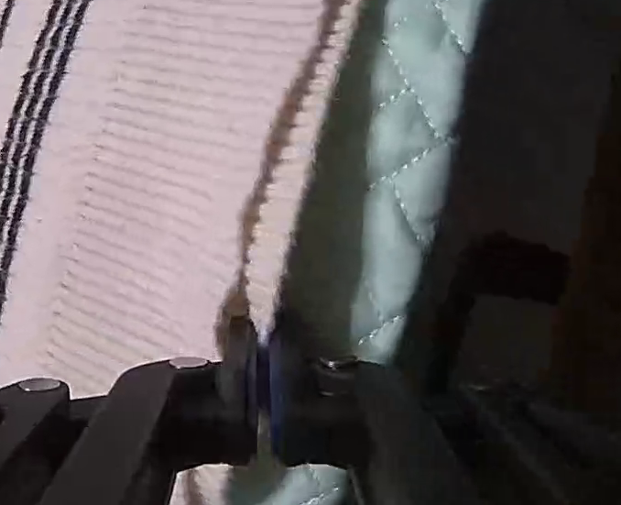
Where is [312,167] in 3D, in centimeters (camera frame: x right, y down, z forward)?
(0.1, -1.9, 15.5)

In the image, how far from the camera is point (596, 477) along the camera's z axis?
0.235 ft

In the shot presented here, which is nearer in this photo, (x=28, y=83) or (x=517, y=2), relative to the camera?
(x=517, y=2)

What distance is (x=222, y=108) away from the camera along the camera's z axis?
16.9 cm

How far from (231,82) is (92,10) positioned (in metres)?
0.07

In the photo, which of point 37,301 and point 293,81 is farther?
point 37,301

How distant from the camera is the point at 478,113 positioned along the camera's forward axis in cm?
15.2

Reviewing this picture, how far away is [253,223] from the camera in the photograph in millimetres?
159

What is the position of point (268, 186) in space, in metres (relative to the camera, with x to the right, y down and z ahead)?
(-0.010, -0.015, 0.159)

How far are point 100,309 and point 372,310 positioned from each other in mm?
79

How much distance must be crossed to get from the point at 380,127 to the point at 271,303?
4.7cm

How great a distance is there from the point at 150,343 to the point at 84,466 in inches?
3.88

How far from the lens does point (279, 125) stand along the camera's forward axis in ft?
0.52

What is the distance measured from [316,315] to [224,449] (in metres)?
0.05

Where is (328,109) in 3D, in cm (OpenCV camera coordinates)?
(0.4, -3.3, 15.6)

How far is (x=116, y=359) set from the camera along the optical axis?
178 millimetres

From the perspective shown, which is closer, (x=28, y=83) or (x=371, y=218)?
(x=371, y=218)

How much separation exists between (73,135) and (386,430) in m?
0.15

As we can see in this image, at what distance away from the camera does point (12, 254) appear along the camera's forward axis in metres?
0.21

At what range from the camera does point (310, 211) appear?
0.16 metres

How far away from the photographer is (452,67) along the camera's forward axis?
14.8 centimetres
